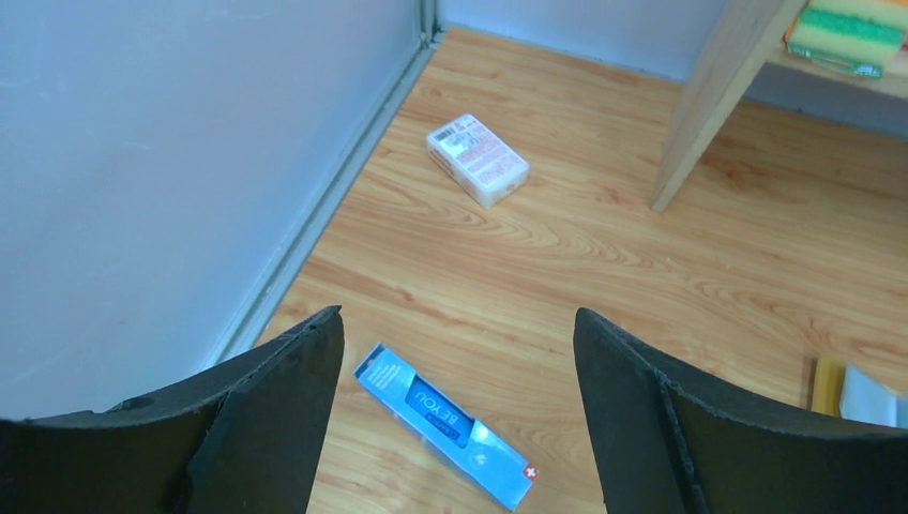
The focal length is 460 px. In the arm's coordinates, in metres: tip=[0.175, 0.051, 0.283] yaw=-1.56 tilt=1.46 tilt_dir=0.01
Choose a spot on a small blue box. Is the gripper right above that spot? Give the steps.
Small blue box: at (449, 431)
Going straight down, the gripper lands at: (447, 455)
Offset right in the picture ≈ 0.002 m
Offset up in the picture ≈ 0.019 m
Picture right, in the arm's axes = (cos(yaw), sin(yaw)) = (cos(-1.56), sin(-1.56)) = (0.011, -1.000)
Picture up, in the arm's axes = (-sin(yaw), cos(yaw)) = (1.000, 0.011)
Move = offset right × picture right + offset up × picture up = 0.002 × (0.011, -1.000) + 0.019 × (1.000, 0.011) = (0.019, -0.002) m
New position = tip + move = (0.175, 0.051) + (0.019, -0.002) = (0.194, 0.049) m
Distance to move = √(0.019² + (-0.002)²) = 0.019 m
Lined up (within 0.02 m)? 0.019 < 0.02, so yes
